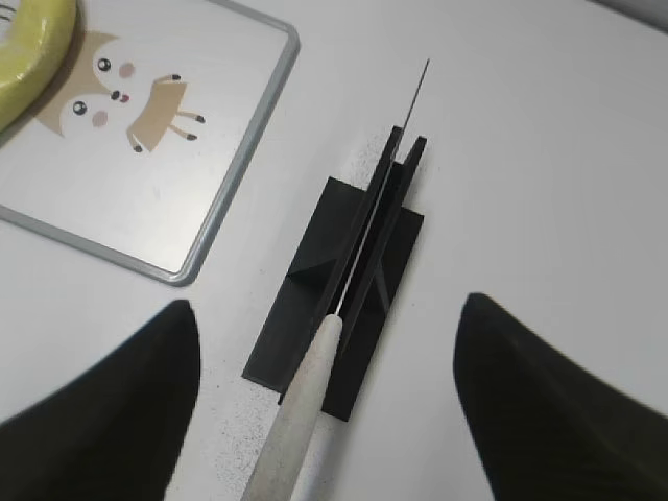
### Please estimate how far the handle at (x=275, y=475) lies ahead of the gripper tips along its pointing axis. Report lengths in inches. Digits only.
1.9

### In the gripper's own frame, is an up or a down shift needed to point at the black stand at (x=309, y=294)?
down

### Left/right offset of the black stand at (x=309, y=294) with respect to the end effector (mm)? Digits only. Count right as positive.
-12

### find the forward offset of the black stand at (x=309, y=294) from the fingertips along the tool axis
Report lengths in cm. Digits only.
21.2

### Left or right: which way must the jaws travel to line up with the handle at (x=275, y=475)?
left

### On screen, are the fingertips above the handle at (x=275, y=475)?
yes

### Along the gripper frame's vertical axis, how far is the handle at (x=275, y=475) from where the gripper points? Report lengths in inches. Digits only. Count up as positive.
-4.0

